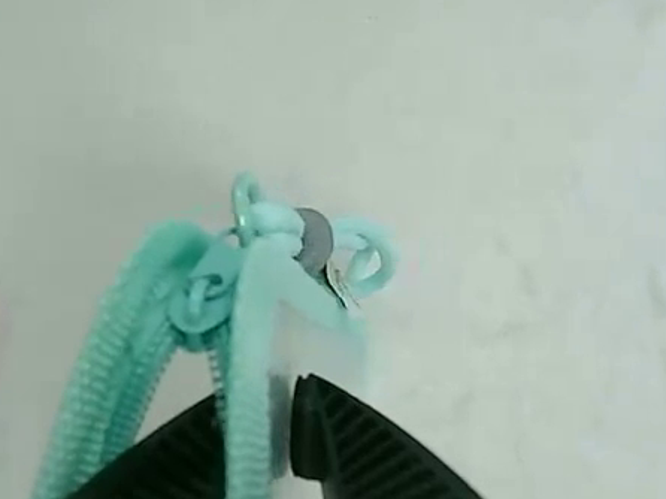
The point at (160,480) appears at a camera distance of 101 millimeters.
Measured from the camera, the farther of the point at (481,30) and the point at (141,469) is the point at (481,30).
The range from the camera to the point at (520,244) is 276 millimeters.
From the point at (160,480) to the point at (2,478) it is 243 millimeters.
